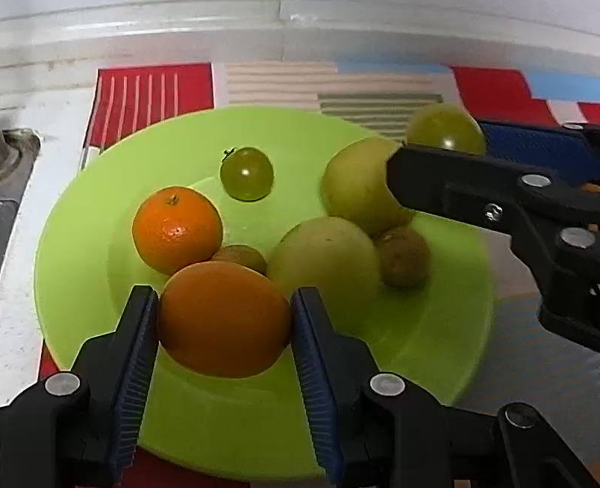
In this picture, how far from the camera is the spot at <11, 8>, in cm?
The spot at <11, 8> lies at roughly 26.5cm from the camera.
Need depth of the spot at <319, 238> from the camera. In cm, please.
From where the picture was taken, the spot at <319, 238> is about 17.8cm away.
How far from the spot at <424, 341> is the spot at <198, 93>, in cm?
The Euclidean distance from the spot at <198, 93> to the spot at <424, 341> measures 22.2cm.
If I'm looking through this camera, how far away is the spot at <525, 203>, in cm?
The spot at <525, 203> is at a depth of 9.5cm.
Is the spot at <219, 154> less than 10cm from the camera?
no
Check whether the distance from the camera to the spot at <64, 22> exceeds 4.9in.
yes
